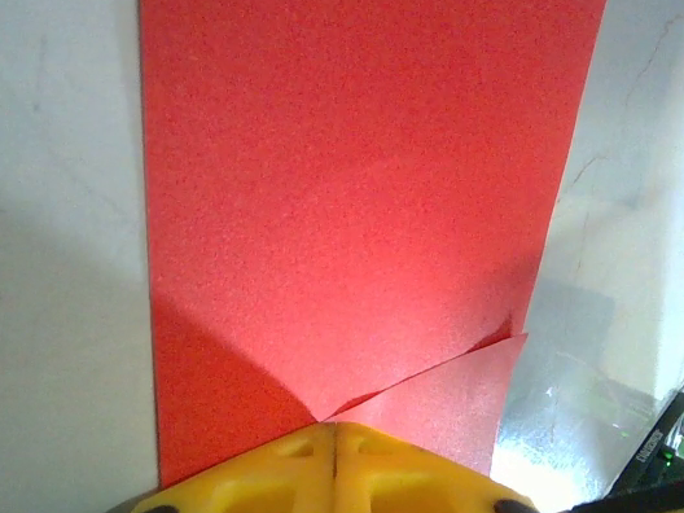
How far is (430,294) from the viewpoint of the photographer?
105 mm

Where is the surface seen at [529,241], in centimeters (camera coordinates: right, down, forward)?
(4.8, -0.4, 13.1)

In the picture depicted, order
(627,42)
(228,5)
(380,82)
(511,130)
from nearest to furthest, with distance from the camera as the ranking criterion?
(228,5), (380,82), (511,130), (627,42)

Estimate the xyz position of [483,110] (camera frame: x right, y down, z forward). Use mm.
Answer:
(27, -28, 99)

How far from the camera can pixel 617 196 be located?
0.171 meters

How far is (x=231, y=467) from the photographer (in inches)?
2.87

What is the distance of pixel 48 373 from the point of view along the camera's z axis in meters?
0.054

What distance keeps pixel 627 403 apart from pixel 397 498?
0.894ft

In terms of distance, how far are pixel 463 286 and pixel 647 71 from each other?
3.94 inches

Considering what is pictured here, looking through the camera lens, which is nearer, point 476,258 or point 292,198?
point 292,198

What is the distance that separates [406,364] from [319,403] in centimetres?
2.4

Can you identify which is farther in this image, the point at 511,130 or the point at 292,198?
the point at 511,130

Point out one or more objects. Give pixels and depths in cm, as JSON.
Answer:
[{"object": "paper", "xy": [353, 170], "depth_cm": 7.9}]

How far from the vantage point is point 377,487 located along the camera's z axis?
2.77 inches

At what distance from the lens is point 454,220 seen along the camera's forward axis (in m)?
0.103

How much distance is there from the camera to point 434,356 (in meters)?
0.113

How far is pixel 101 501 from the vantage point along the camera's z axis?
0.208 ft

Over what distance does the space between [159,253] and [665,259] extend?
259 millimetres
